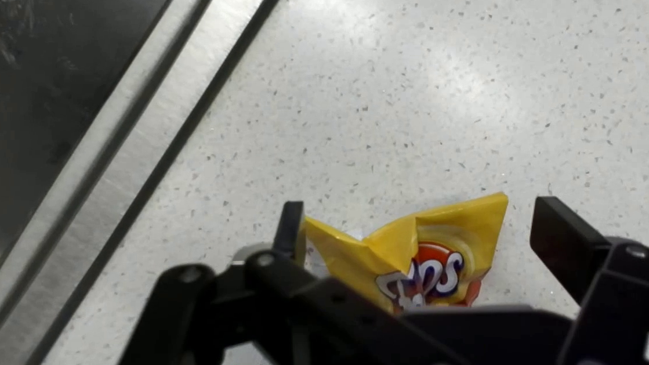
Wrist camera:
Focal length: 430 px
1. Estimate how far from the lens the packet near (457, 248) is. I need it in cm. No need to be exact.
21 centimetres.
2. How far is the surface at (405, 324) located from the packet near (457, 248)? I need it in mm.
132 millimetres.
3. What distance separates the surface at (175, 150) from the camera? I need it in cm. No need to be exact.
24 centimetres.
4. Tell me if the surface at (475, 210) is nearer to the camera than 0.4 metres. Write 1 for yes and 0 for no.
1
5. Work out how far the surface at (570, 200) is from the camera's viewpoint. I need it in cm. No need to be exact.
25 centimetres.
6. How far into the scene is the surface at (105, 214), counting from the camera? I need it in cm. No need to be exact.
24 centimetres.
